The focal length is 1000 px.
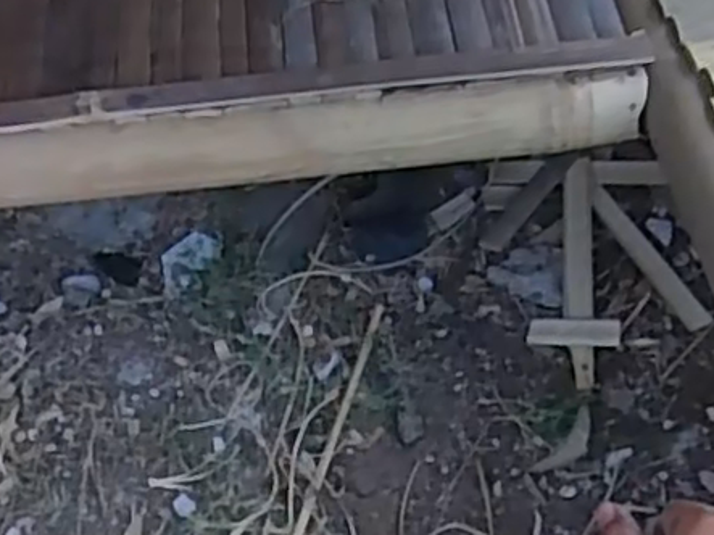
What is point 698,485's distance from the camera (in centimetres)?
76.4

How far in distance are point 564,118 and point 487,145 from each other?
0.062m

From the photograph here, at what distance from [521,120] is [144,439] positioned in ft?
1.311

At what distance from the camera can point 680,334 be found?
2.778 ft

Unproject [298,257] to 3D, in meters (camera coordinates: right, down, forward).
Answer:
(-0.052, -0.009, 0.902)

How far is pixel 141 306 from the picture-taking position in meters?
0.910

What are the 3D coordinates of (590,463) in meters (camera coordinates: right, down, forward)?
(0.180, 0.151, 0.771)

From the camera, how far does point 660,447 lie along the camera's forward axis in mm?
778

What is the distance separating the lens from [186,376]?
2.829 ft

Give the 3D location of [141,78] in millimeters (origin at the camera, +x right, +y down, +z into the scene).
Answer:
(-158, -139, 736)

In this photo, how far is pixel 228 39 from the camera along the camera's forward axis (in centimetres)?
75.5

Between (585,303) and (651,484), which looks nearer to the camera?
(651,484)

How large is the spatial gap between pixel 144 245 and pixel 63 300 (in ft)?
0.301

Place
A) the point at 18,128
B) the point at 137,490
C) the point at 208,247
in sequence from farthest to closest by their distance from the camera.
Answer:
the point at 208,247
the point at 137,490
the point at 18,128

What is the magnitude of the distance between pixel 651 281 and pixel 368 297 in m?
0.251

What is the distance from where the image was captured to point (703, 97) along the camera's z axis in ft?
2.219

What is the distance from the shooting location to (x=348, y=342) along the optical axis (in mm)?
858

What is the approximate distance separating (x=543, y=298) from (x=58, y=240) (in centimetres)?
46.9

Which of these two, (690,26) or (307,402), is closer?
(690,26)

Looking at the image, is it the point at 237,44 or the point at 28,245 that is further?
the point at 28,245

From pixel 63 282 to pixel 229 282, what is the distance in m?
0.158

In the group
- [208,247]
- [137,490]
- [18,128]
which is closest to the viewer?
[18,128]

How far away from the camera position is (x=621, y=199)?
3.081ft
